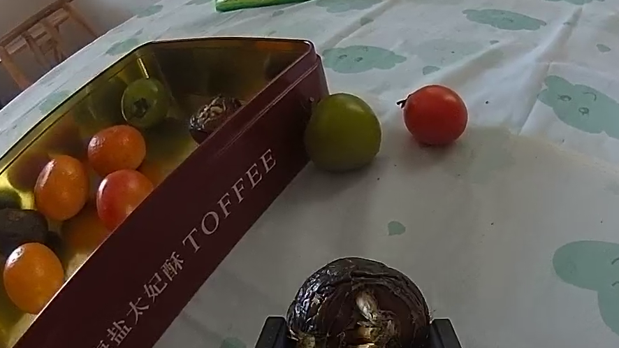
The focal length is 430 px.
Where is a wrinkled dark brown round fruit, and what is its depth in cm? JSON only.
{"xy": [360, 319], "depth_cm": 10.3}
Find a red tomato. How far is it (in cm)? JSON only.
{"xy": [433, 108], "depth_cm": 19.9}
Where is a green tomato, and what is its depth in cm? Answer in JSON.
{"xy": [344, 130], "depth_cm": 18.9}
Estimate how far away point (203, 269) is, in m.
0.17
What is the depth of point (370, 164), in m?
0.21
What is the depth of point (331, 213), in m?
0.19
